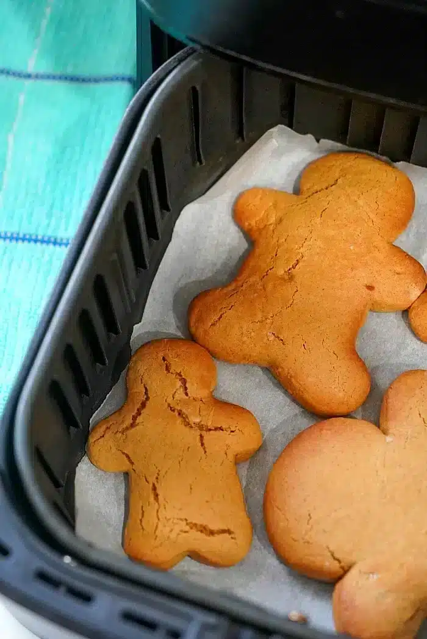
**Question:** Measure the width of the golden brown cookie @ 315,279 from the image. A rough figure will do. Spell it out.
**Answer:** Eighty-five millimetres.

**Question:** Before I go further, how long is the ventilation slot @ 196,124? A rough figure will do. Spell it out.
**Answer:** Thirty-six millimetres.

